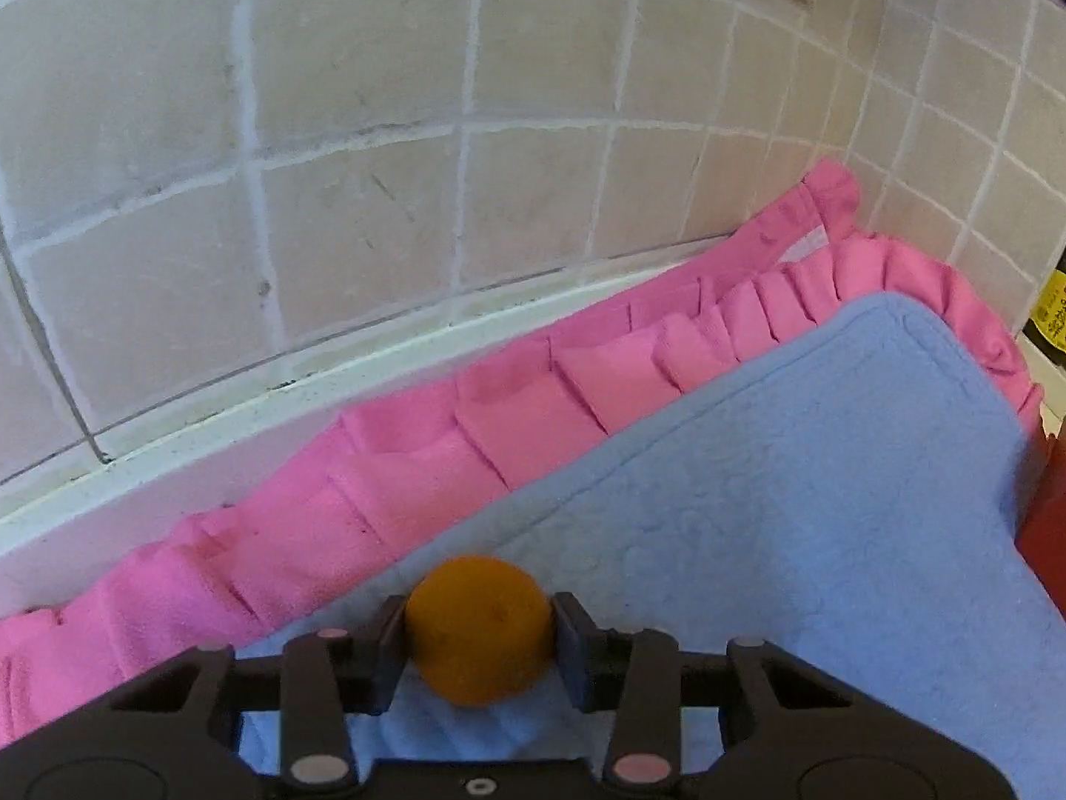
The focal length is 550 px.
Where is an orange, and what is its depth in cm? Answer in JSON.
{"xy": [479, 618], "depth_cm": 12.8}
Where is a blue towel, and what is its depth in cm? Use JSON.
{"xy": [829, 501], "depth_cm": 20.6}
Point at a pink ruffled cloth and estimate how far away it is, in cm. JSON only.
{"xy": [405, 464], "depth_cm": 19.8}
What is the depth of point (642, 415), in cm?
22.8
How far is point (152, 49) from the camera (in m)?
0.09
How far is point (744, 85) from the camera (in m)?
0.21
